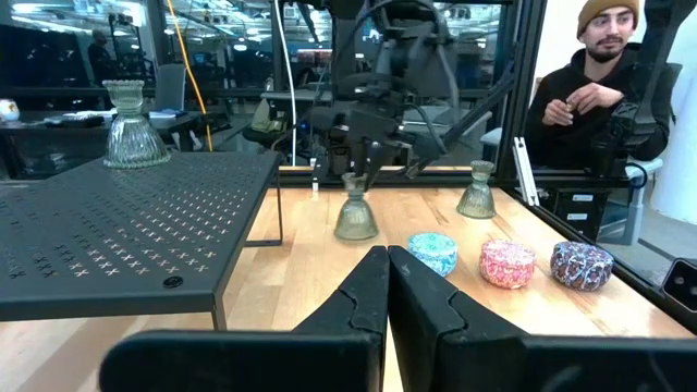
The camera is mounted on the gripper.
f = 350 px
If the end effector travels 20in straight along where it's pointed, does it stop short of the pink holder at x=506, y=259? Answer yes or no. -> No.
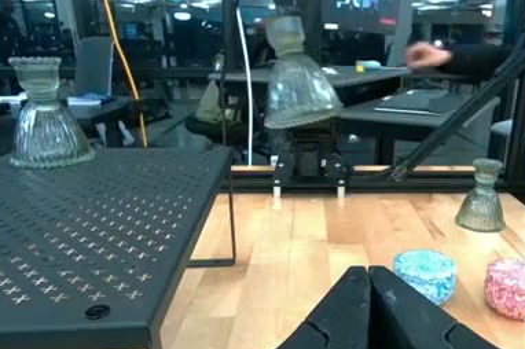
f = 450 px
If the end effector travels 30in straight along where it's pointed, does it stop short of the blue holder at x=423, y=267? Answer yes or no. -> No.
